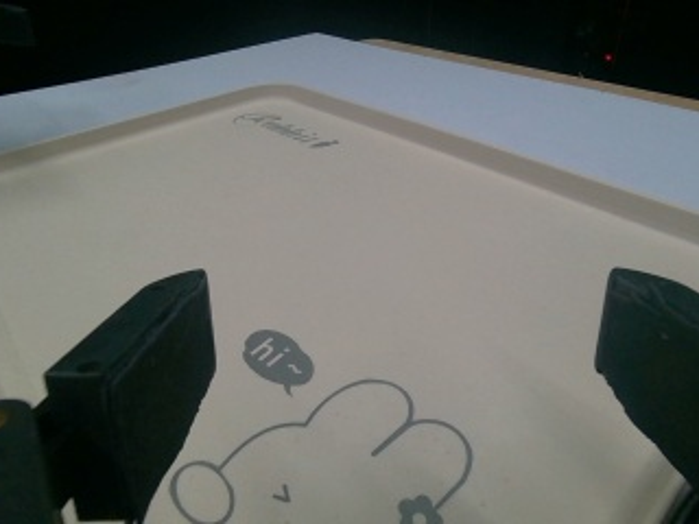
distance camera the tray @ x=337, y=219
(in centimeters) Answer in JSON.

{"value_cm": 24.5}

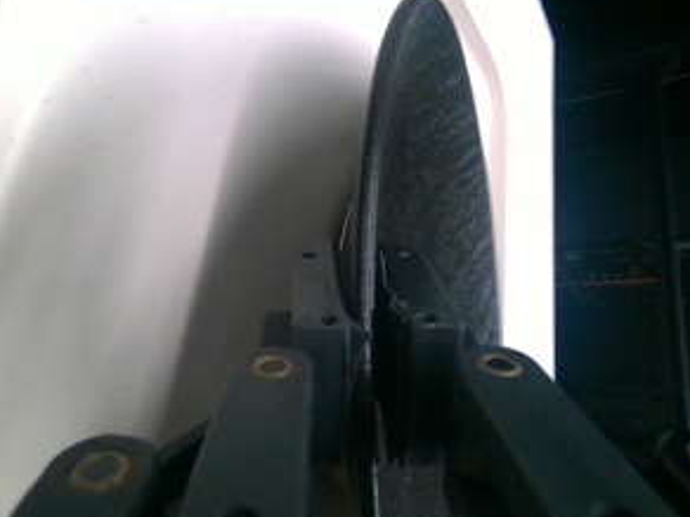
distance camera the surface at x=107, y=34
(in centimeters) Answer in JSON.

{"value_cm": 10.3}

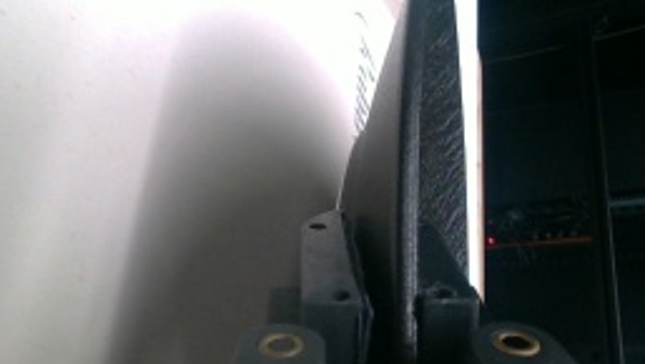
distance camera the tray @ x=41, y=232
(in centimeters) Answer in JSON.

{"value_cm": 12.1}

